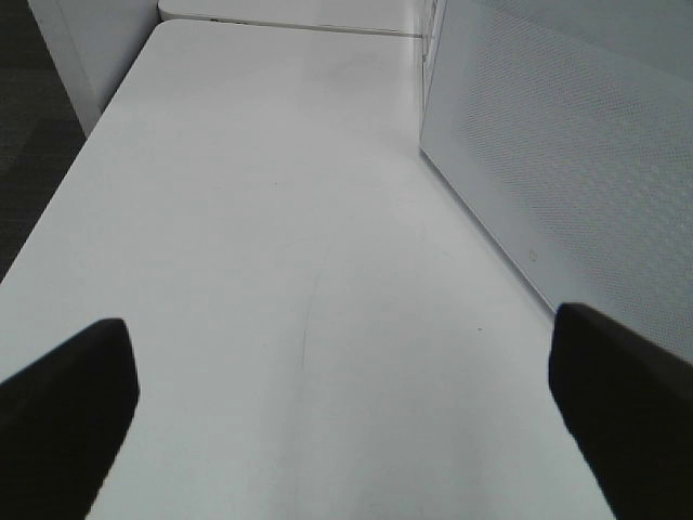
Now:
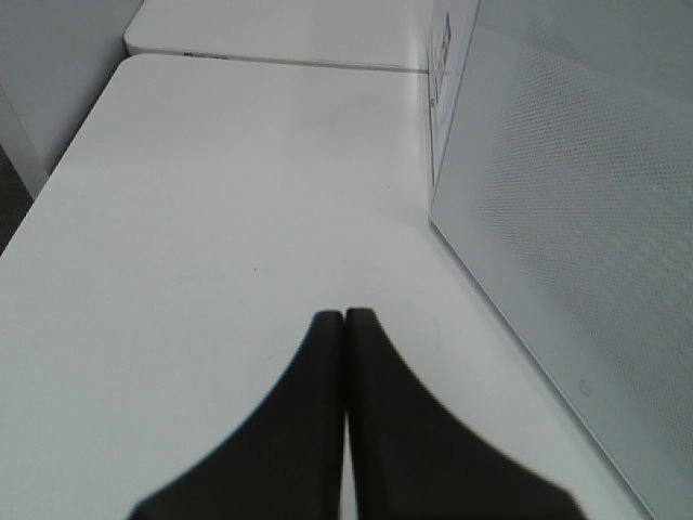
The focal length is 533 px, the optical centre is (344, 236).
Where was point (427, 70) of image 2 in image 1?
[421, 35]
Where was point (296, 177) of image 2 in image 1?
[308, 116]
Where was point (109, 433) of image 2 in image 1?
[167, 291]
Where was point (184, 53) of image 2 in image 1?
[210, 19]
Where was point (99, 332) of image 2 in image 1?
[153, 224]
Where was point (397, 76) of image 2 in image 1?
[395, 40]
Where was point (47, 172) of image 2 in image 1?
[100, 110]
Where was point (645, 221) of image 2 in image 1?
[568, 108]
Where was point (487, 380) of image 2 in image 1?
[461, 263]
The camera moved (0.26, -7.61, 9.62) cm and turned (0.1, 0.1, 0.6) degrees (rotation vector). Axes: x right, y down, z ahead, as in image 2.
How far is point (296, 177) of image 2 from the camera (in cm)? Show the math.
In image 1: (308, 116)
Lens distortion: small
Without the rotation = (308, 116) rotated by (-0.1, -0.1, -0.6) degrees = (306, 117)
Disparity in y = 117 - 177 = -60 px
Pixels from centre = 117 - 236 = -119 px
Depth = (focal length · move down - pixels from centre · move ahead) / disparity = (533 · (-7.61) - (-119) · 9.62) / (-60) = (-4056.13 - (-1144.78)) / (-60) = -2911.35 / (-60) = 48.5 cm
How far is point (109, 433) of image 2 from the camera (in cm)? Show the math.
In image 1: (167, 291)
Lens distortion: small
Without the rotation = (167, 291) rotated by (-0.1, -0.1, -0.6) degrees = (167, 294)
Disparity in y = 294 - 433 = -139 px
Pixels from centre = 294 - 236 = 58 px
Depth = (focal length · move down - pixels from centre · move ahead) / disparity = (533 · (-7.61) - 58 · 9.62) / (-139) = (-4056.13 - 557.96) / (-139) = -4614.09 / (-139) = 33.2 cm
